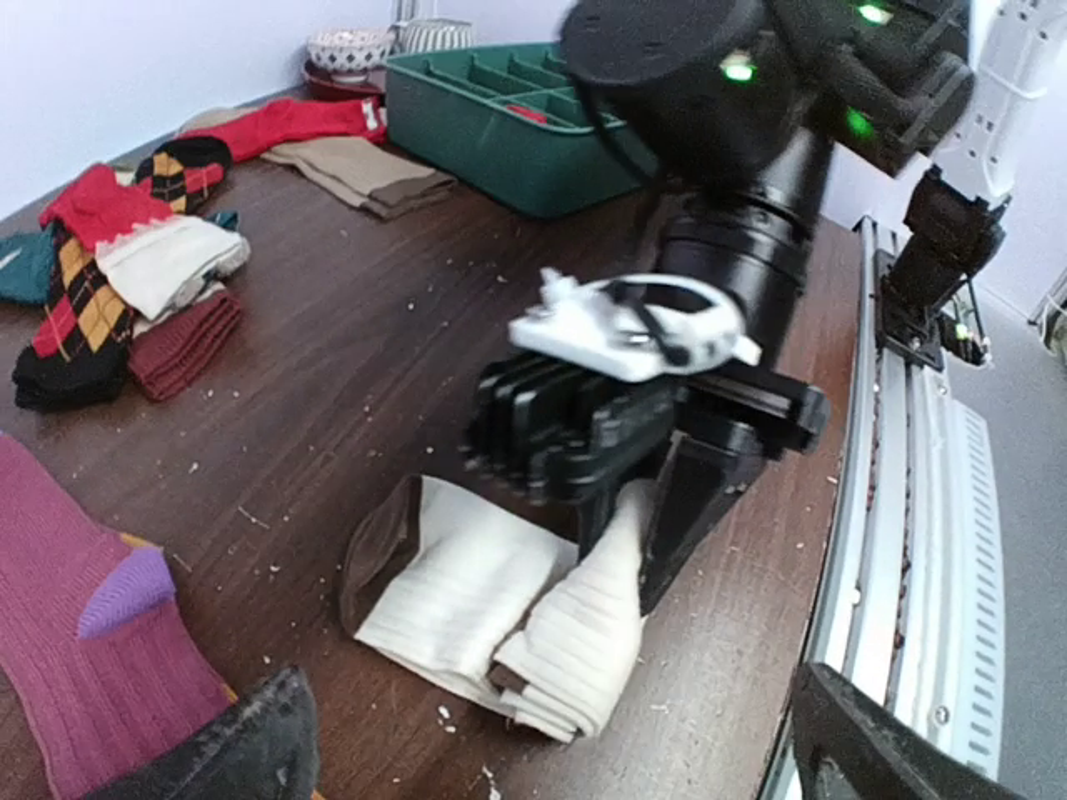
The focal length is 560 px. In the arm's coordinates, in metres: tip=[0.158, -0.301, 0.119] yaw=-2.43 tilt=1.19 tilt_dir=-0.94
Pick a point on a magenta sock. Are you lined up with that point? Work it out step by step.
Magenta sock: at (112, 682)
Spot straight below the gripper: (499, 769)
Error right in the image ≈ -0.148 m
Error up in the image ≈ 0.003 m
Image right, in the arm's axes = (cos(yaw), sin(yaw)) = (cos(-2.43), sin(-2.43)) = (-0.757, -0.653)
Image up, in the arm's axes = (-sin(yaw), cos(yaw)) = (0.653, -0.757)
Move = error right × image right + error up × image up = -0.148 × (-0.757, -0.653) + 0.003 × (0.653, -0.757) = (0.114, 0.094) m
New position = tip + move = (0.158, -0.301) + (0.114, 0.094) = (0.272, -0.207) m
Distance to move = √(0.114² + 0.094²) = 0.148 m
Lined up (within 0.02 m)? 0.148 ≥ 0.02, so no
